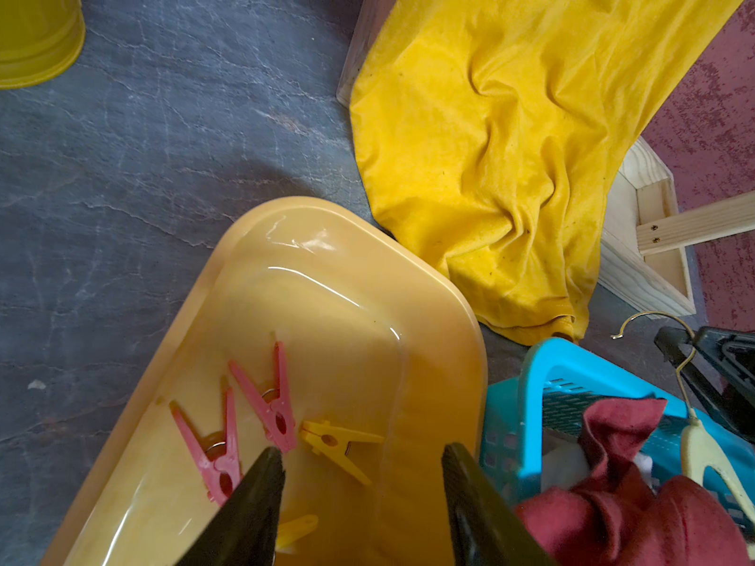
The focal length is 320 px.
Depth-wise, along the approach, the yellow clothespin at 331,439 lies in front of the fingers by 0.069 metres.
To line the gripper up with the red-pink clothespin at 274,411, it needs to move 0.050 metres to the left.
The lateral correction needed for the yellow tray at 306,279 is to the left.
Lining my fingers up with the yellow clothespin at 331,439 takes a sideways move of 0.020 metres to the left.
To be level with the red-pink clothespin at 274,411, the gripper must still advance 0.066 metres.
